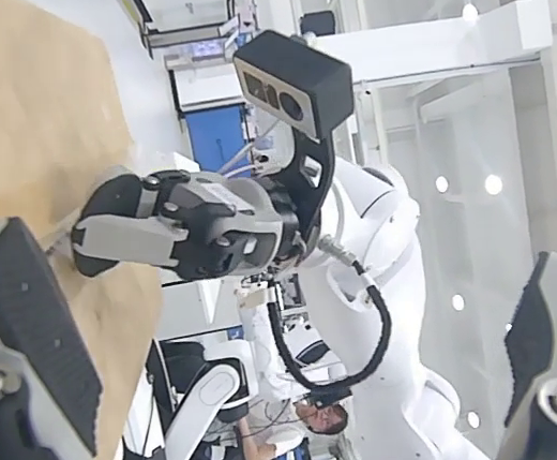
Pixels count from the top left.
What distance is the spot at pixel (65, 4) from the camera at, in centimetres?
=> 309.2
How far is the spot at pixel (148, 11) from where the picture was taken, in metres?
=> 5.457
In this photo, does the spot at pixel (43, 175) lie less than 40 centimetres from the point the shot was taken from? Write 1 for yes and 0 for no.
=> 1
